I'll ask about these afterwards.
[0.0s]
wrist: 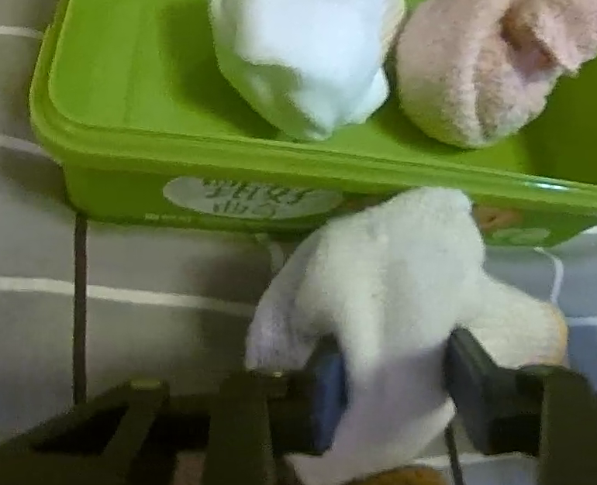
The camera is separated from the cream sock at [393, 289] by 13.6 cm.
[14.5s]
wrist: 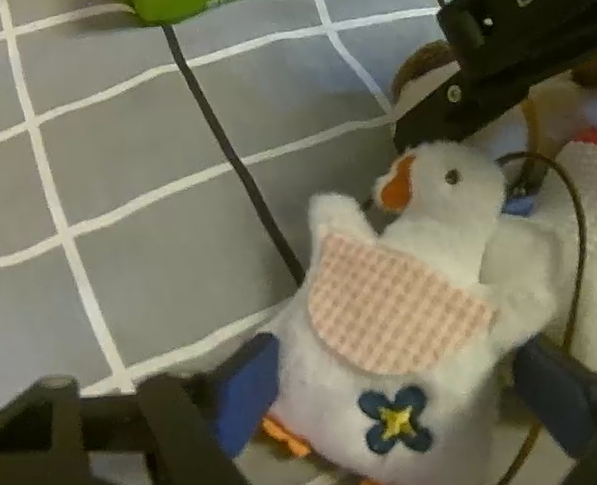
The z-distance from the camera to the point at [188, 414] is 8.9 cm.
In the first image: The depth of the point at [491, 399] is 9.7 cm.
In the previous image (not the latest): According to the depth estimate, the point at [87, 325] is 18.6 cm from the camera.
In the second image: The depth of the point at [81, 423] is 8.5 cm.
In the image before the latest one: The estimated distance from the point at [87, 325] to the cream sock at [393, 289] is 10.8 cm.
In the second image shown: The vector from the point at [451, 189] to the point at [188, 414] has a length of 9.2 cm.
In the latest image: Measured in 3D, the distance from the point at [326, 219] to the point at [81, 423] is 9.0 cm.
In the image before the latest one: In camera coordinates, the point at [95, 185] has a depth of 17.6 cm.
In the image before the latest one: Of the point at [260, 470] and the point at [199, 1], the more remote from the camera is the point at [199, 1].
